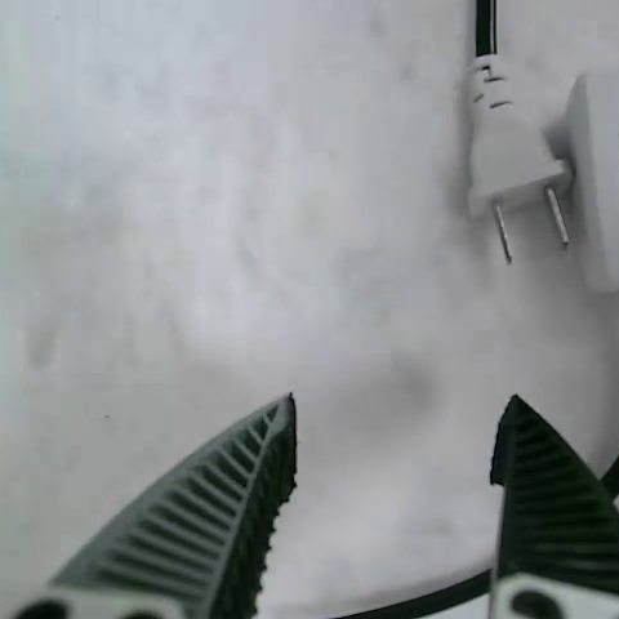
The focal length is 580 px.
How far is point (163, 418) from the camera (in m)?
0.149
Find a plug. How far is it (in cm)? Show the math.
Location: (516, 170)
Endpoints: (470, 159), (555, 159)
Size in pixels = 555 - 470 = 85 px
Actual size ≈ 1.8 cm
Depth = focal length * actual size / size in pixels = 580 * 1.8 / 85 = 12.3 cm
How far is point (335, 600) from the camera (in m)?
0.143
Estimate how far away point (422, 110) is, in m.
0.138
